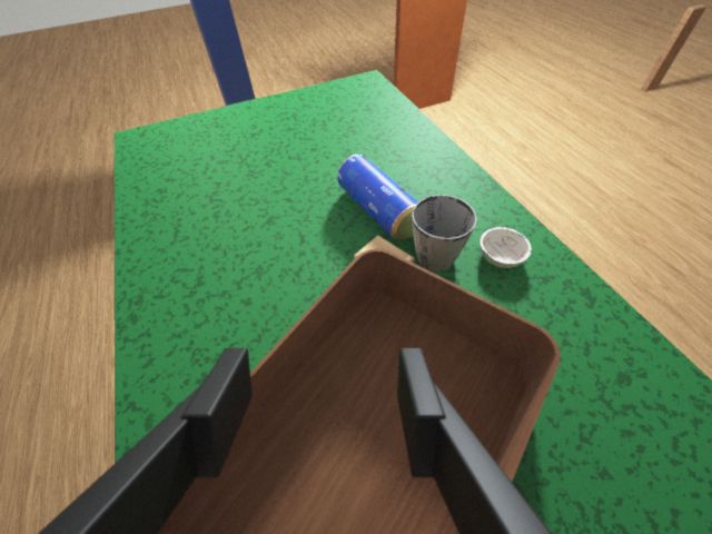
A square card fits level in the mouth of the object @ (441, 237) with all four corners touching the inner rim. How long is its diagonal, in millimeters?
65
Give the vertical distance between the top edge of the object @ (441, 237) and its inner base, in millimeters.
64
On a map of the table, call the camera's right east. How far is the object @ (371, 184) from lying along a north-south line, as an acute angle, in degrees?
30
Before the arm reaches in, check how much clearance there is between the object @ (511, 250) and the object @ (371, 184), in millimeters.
71
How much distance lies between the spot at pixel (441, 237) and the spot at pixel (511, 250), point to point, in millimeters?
125
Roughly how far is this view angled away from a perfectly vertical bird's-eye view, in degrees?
38
